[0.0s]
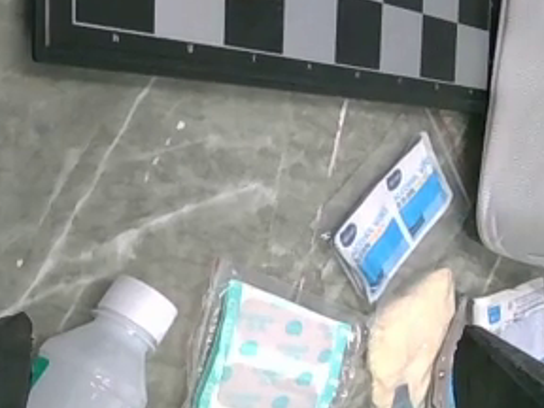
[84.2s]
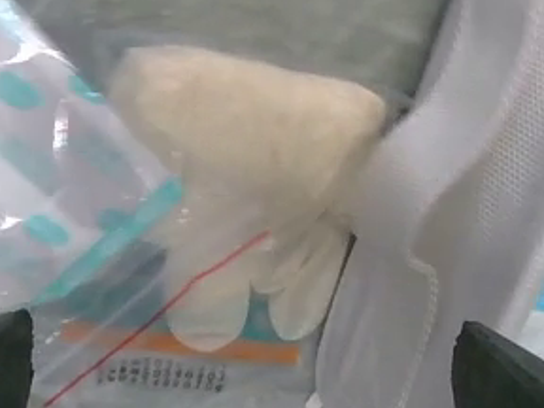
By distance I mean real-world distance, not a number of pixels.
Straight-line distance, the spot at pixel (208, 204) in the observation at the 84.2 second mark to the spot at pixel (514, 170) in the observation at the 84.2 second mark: 9.0 cm.
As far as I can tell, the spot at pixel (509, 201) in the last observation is 17.4 cm from the camera.
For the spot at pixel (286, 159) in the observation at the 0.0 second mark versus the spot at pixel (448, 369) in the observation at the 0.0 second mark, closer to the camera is the spot at pixel (286, 159) in the observation at the 0.0 second mark.
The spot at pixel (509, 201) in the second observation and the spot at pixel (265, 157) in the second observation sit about 7.2 cm from each other.
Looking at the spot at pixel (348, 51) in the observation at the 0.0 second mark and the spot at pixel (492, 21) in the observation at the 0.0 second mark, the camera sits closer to the spot at pixel (348, 51) in the observation at the 0.0 second mark.
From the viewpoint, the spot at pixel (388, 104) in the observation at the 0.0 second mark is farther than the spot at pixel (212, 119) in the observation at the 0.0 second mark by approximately 8.8 cm.
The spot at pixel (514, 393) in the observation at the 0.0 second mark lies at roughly 10.8 cm from the camera.
